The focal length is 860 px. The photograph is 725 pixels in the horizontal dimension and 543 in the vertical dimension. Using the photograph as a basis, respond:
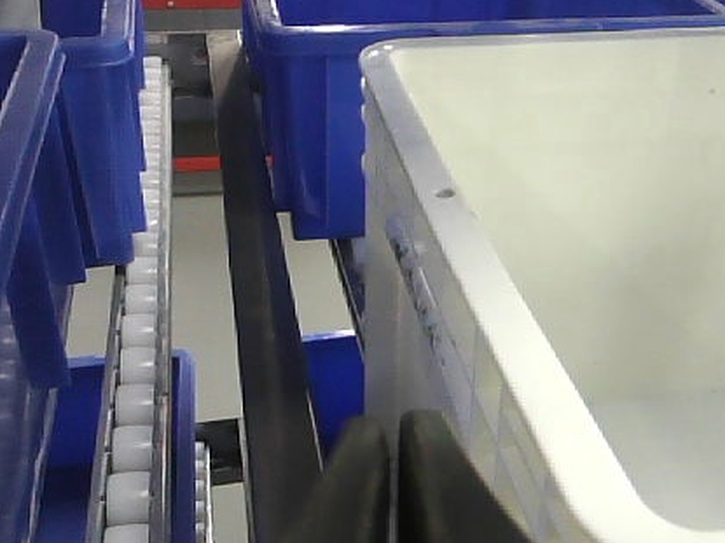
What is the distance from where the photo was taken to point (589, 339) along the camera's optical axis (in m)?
0.482

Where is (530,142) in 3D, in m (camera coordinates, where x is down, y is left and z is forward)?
(-0.062, -0.079, 0.407)

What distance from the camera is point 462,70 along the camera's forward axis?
0.382 metres

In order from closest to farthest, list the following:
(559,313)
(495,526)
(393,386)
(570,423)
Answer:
(495,526) < (570,423) < (393,386) < (559,313)

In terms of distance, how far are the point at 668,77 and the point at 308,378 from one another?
0.252 m

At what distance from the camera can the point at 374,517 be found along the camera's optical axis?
0.312 ft

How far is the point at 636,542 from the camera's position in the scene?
0.160m

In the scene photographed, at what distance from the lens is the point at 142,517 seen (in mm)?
467

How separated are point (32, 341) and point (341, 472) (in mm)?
405

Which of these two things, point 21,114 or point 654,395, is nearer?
point 21,114

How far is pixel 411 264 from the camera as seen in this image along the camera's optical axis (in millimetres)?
306

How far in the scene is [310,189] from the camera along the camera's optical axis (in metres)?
0.608

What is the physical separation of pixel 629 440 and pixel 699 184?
0.148 meters

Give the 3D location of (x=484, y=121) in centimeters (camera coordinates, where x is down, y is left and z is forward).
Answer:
(-7.0, -5.6, 39.7)

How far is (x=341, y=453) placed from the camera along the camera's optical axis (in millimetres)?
108

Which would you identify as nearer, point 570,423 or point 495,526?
point 495,526

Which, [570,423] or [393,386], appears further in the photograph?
[393,386]

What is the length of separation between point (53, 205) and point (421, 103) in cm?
24.5

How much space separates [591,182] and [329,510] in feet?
1.181

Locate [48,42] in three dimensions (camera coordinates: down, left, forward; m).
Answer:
(-0.125, 0.171, 0.478)

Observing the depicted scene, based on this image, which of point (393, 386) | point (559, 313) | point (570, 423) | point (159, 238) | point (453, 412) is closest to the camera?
point (570, 423)

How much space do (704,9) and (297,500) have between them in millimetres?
445

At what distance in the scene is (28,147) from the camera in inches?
15.17
